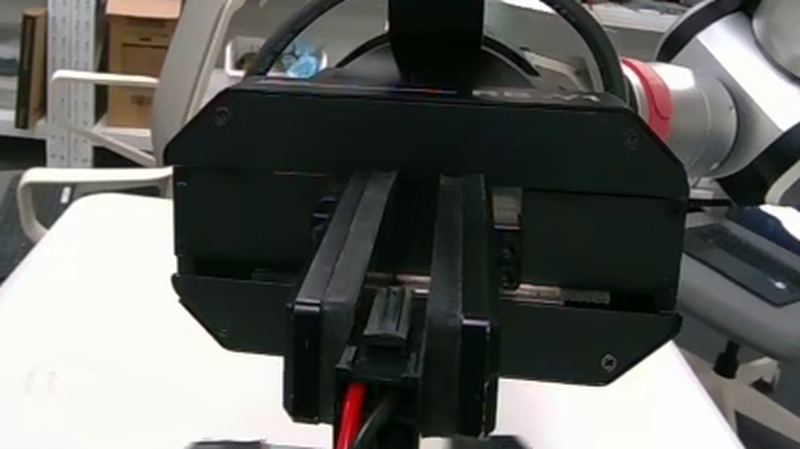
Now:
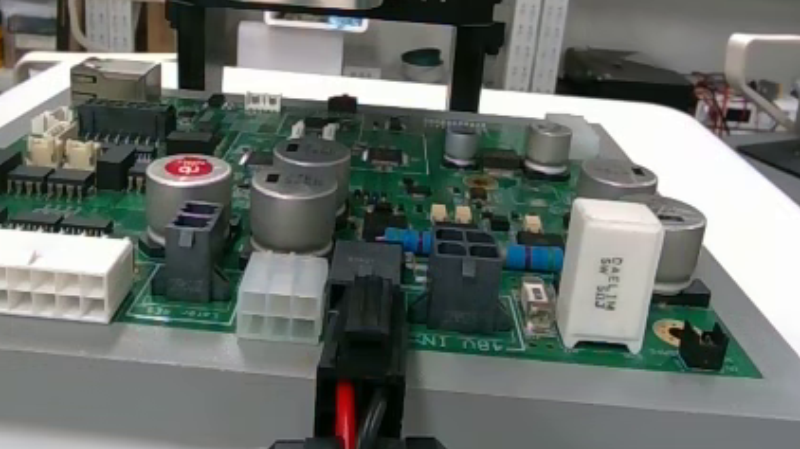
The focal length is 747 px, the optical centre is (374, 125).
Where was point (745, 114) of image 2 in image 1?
hidden
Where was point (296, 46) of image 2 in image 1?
hidden
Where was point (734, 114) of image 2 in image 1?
hidden
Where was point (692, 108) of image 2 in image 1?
hidden
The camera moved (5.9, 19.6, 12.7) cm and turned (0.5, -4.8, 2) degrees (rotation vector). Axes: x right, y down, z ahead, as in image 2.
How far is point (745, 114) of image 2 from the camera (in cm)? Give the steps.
Same point in image 1: hidden, so can't triangulate
Depth by eye ≈ 262.3 cm
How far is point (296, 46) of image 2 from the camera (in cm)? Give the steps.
Same point in image 1: hidden, so can't triangulate
Depth by eye ≈ 257.5 cm
